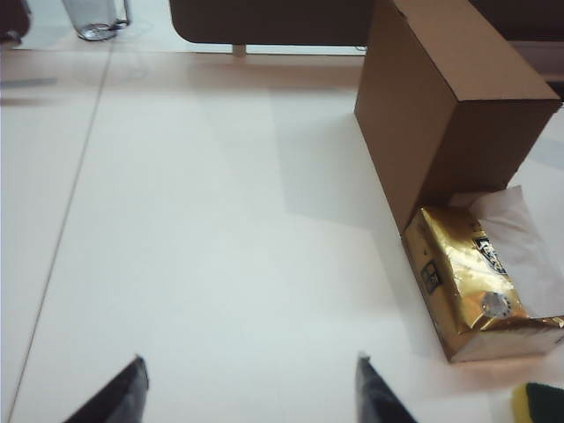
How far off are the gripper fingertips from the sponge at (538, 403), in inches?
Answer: about 12.2 in
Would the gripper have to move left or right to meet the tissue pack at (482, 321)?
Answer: right
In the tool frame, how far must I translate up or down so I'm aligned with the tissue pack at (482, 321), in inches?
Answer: 6.0 in down
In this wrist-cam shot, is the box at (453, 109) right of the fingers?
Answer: yes
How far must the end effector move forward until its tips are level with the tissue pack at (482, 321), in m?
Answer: about 0.176 m
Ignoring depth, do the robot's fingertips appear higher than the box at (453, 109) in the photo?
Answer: no
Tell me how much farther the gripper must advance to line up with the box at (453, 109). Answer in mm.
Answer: about 260 mm
